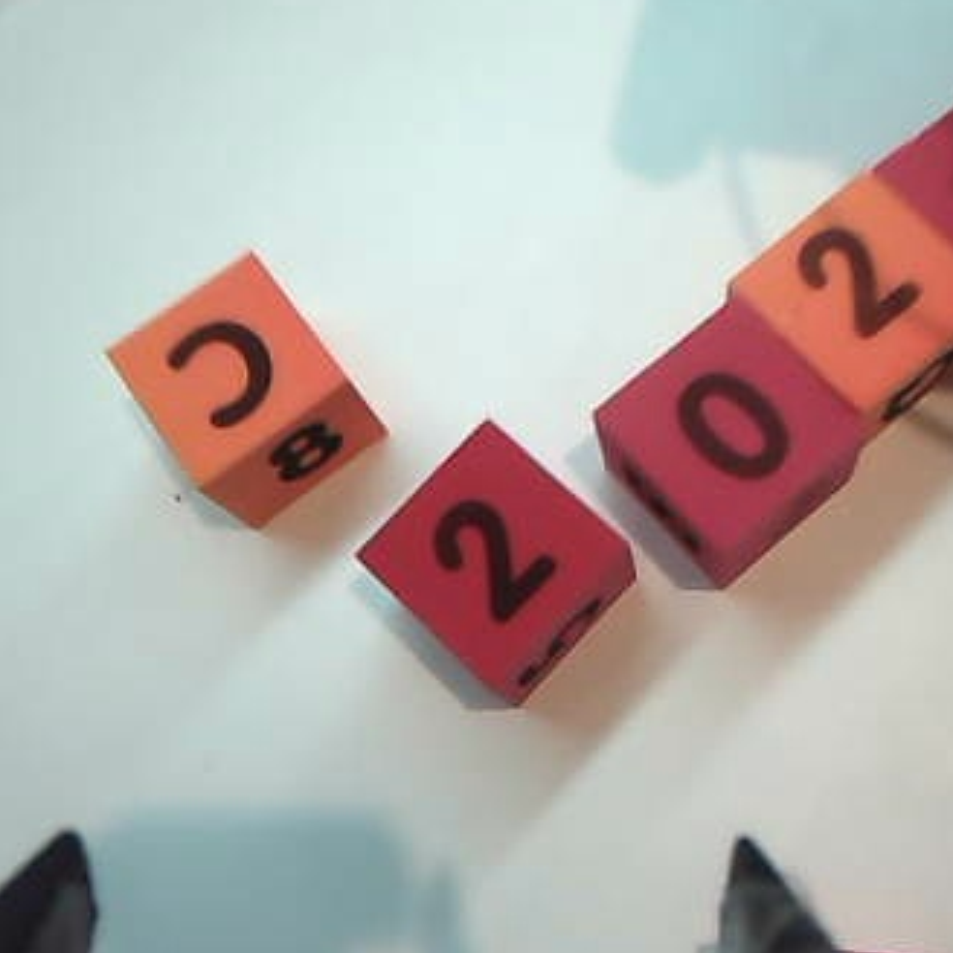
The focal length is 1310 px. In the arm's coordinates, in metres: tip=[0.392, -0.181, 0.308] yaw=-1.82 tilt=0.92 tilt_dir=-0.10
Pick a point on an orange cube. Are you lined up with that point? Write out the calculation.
Orange cube: at (230, 376)
Going straight down, the gripper lands at: (690, 914)
Error right in the picture ≈ -0.116 m
Error up in the picture ≈ 0.132 m
Picture right, in the arm's axes = (cos(yaw), sin(yaw)) = (cos(-1.82), sin(-1.82)) = (-0.247, -0.969)
Picture up, in the arm's axes = (-sin(yaw), cos(yaw)) = (0.969, -0.247)
Move = error right × picture right + error up × picture up = -0.116 × (-0.247, -0.969) + 0.132 × (0.969, -0.247) = (0.157, 0.080) m
Goal = tip + move = (0.392, -0.181) + (0.157, 0.080) = (0.549, -0.101) m
Length of the move = √(0.157² + 0.080²) = 0.176 m
Lined up (within 0.02 m)? 0.176 ≥ 0.02, so no
